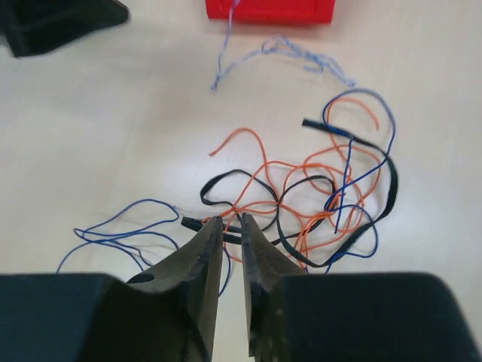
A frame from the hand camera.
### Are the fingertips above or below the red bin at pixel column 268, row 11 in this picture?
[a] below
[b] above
a

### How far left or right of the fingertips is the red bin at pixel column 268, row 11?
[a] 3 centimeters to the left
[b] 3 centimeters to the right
b

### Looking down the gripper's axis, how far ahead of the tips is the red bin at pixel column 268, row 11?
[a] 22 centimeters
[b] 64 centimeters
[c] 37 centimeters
a

